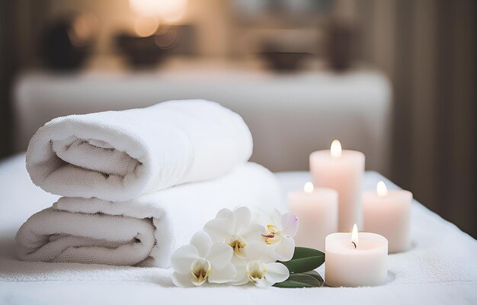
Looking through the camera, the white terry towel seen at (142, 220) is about 1.23 m away.
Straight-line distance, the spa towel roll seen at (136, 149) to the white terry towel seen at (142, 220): 0.09 m.
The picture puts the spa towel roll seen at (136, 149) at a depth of 1.20 m.
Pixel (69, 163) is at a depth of 1.27 m.
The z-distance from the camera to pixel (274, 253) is 1.18 m.
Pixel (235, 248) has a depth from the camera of 1.17 m.
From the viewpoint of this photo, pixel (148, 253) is 1.24 m away.
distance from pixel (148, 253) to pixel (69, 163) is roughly 0.15 m
